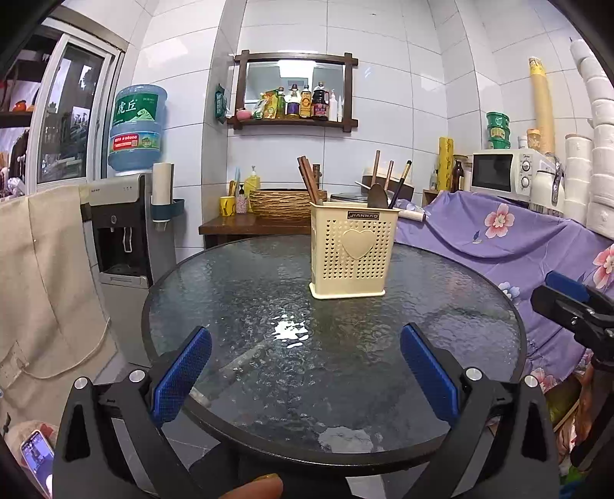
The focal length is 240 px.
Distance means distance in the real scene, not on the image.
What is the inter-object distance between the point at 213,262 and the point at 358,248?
36.1 centimetres

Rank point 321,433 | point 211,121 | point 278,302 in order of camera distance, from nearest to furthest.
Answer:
point 321,433 < point 278,302 < point 211,121

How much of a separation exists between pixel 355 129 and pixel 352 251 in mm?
1236

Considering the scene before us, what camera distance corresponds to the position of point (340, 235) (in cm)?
36.2

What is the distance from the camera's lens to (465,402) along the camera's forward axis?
5.3 centimetres

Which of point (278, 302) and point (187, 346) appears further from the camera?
point (278, 302)

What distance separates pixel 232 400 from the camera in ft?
0.62

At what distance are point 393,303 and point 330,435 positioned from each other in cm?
27.2

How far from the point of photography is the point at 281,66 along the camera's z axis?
3.715ft

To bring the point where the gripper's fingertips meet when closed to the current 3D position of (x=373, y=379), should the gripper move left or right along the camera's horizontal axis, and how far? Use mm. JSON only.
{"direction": "right", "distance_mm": 73}

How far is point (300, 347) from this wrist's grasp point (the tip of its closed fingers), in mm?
167

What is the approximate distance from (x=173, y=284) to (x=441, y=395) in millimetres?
473

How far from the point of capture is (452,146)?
115.4 cm

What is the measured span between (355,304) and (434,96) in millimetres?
1700

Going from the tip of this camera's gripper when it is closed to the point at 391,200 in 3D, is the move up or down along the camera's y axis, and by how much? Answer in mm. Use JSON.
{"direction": "up", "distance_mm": 137}

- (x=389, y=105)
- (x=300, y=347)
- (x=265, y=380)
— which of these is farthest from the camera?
(x=389, y=105)

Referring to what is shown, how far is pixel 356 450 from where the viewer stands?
5.62 inches

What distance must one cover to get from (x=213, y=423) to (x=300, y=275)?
14.18 inches

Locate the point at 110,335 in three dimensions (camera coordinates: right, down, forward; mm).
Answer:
(-990, 387, 833)

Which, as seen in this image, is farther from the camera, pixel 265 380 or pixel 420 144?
pixel 420 144

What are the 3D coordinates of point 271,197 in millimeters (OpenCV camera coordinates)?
(-151, -267, 992)

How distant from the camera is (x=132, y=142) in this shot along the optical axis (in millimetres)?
669

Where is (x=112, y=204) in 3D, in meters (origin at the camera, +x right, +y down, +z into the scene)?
(-0.781, -0.217, 0.687)

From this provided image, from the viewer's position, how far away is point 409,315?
348mm

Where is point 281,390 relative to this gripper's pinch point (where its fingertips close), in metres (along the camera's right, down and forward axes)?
(-0.025, 0.098, 0.078)

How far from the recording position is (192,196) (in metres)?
0.99

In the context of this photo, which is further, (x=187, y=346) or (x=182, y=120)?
(x=182, y=120)
